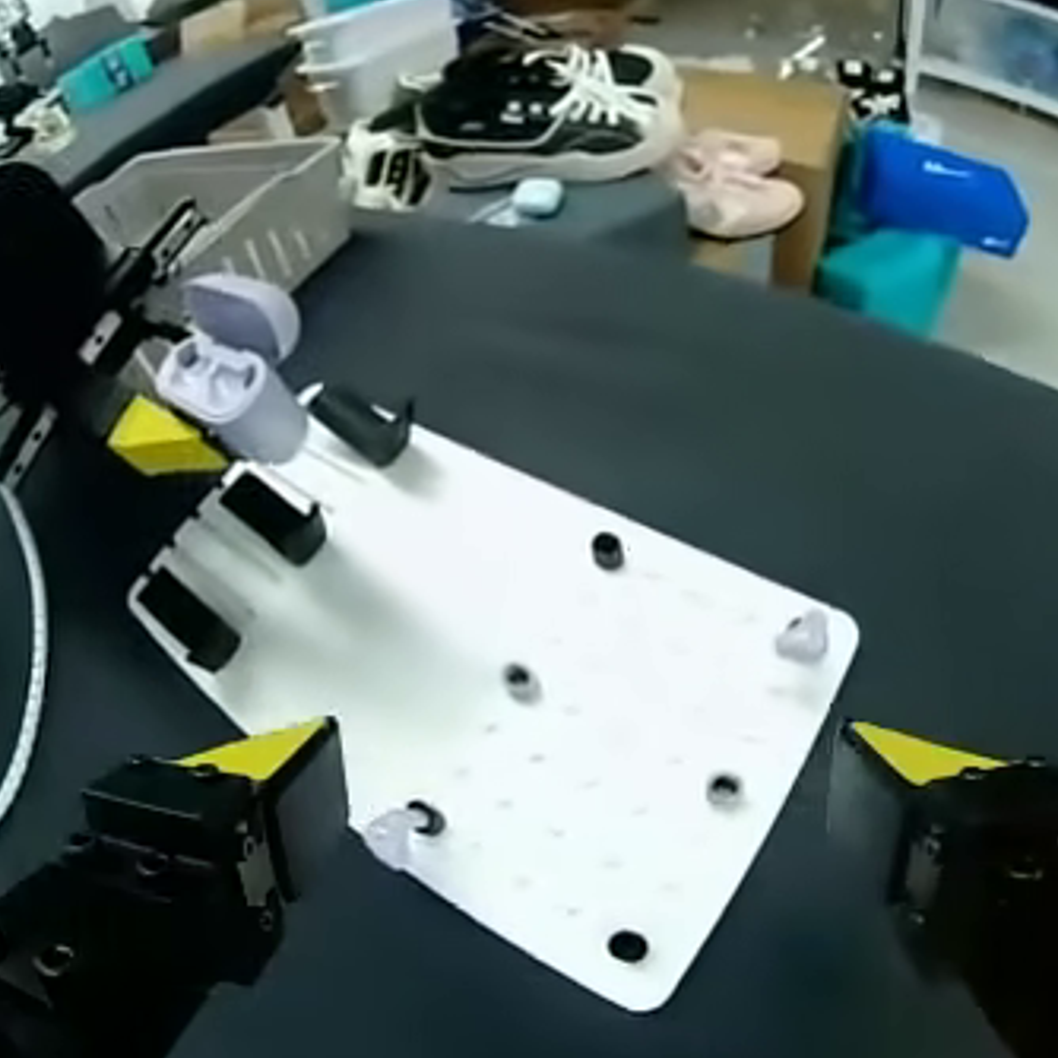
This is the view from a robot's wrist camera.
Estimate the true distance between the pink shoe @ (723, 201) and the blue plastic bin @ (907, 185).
531 millimetres.

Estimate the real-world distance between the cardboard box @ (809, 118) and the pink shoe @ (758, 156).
253 millimetres.

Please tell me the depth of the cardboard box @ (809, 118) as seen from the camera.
987 millimetres.

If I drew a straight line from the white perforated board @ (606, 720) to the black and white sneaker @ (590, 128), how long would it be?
629 millimetres.

